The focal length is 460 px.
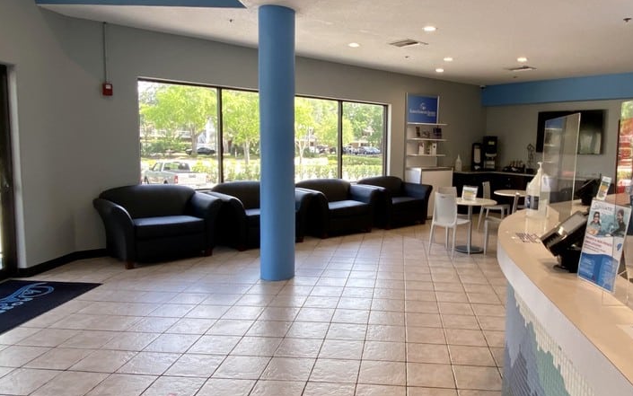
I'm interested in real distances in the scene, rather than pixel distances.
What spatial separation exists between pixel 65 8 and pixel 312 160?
407 centimetres

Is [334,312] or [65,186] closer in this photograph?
[334,312]

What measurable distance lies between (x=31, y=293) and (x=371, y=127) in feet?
19.5

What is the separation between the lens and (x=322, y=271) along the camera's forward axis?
17.7 ft

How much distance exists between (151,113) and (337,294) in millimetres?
3767

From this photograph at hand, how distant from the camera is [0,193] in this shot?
532 centimetres

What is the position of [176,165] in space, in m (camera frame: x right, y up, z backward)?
(-1.90, 0.46, -6.88)

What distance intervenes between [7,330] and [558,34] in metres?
6.11

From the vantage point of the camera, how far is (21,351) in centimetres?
359

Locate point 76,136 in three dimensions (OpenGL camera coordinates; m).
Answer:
(-2.75, 0.72, -5.93)

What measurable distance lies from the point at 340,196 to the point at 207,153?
2295 millimetres

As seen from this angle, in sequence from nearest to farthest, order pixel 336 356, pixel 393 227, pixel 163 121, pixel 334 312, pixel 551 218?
1. pixel 551 218
2. pixel 336 356
3. pixel 334 312
4. pixel 163 121
5. pixel 393 227

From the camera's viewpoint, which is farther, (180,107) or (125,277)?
(180,107)

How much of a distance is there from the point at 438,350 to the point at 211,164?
15.8 feet

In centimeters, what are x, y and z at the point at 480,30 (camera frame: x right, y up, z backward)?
(194, 195, -510)

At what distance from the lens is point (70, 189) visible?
5926 millimetres

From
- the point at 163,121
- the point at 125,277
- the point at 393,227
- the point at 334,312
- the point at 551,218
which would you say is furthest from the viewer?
the point at 393,227

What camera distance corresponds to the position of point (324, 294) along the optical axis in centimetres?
460

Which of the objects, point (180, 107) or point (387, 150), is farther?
point (387, 150)

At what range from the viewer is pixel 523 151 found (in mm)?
9579

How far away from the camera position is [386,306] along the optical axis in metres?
4.19

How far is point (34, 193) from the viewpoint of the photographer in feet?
18.1

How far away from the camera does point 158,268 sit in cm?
566
